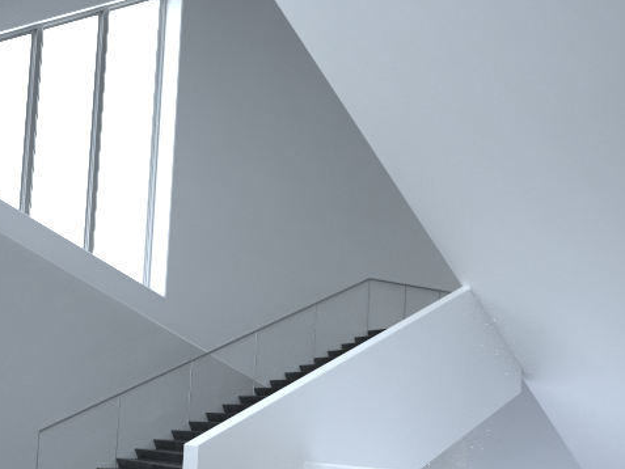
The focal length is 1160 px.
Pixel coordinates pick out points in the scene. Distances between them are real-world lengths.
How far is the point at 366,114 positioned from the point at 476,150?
7.20 feet

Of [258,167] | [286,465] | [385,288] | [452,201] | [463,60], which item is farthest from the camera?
[385,288]

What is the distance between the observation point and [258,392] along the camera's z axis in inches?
861

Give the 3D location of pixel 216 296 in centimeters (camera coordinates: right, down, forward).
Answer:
(-178, 116, 2160)

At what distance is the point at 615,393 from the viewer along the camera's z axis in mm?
16312

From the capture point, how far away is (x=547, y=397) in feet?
61.8

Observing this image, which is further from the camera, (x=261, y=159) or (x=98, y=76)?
(x=261, y=159)

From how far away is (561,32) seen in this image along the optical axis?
34.0 ft

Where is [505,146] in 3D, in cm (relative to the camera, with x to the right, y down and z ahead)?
(214, -98, 1295)

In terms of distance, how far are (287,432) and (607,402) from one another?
5440mm

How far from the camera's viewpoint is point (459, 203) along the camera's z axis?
1527 centimetres

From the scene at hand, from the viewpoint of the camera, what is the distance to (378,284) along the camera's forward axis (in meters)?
24.6

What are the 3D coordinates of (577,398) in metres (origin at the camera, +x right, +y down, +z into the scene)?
(4.08, 2.53, 17.74)

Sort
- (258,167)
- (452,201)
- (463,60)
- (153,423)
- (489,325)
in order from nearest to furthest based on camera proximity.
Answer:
(463,60) → (452,201) → (489,325) → (153,423) → (258,167)

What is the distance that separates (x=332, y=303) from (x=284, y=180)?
2707 millimetres

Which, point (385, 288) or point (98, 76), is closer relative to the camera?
point (98, 76)

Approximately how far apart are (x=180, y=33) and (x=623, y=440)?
10.7 m

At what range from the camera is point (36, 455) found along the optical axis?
18.8m

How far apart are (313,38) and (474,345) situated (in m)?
5.55

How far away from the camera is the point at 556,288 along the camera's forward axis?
14999mm

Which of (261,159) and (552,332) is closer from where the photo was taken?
(552,332)

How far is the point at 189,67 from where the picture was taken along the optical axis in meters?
21.7

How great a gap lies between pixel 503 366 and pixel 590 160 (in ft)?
23.0
